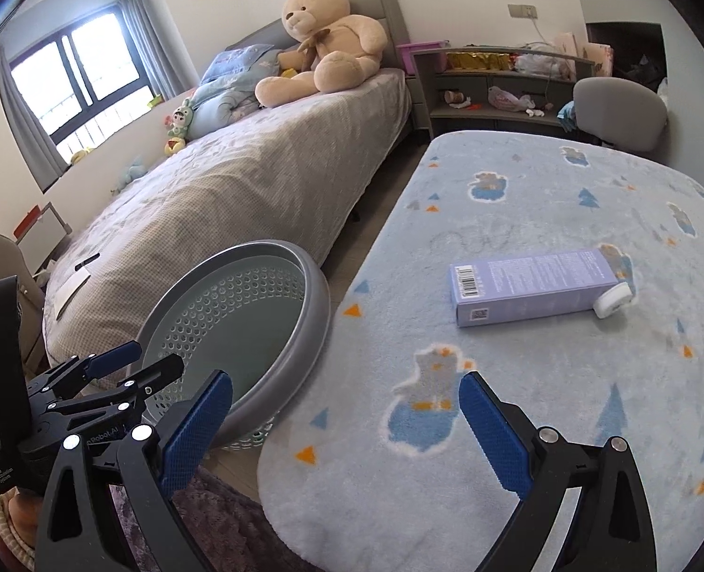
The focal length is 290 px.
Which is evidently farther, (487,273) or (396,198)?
(396,198)

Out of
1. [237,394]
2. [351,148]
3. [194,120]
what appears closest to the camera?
[237,394]

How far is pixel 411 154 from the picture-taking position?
4.863ft

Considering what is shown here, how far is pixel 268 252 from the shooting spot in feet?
1.140

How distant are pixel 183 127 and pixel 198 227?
1.447m

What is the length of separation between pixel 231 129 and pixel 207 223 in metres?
0.809

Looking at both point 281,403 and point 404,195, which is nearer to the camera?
point 281,403

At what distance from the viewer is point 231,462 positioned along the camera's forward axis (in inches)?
23.40

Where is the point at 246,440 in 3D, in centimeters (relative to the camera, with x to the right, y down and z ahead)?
(-8.6, 12.5, 19.9)

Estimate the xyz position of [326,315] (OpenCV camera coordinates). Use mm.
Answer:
(-22, 25, 249)

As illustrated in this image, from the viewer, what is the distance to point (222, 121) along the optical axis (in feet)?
4.335

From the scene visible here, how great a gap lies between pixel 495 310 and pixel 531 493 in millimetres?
172

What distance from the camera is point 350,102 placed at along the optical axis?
91.1 centimetres

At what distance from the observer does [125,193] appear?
1.083 m

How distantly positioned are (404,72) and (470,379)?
1700 millimetres

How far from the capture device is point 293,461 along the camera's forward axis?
18.0 centimetres

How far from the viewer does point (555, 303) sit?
187mm

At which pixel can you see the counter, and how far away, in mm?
(557, 401), 154 mm

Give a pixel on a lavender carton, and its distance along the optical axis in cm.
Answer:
(531, 286), 18.9 cm
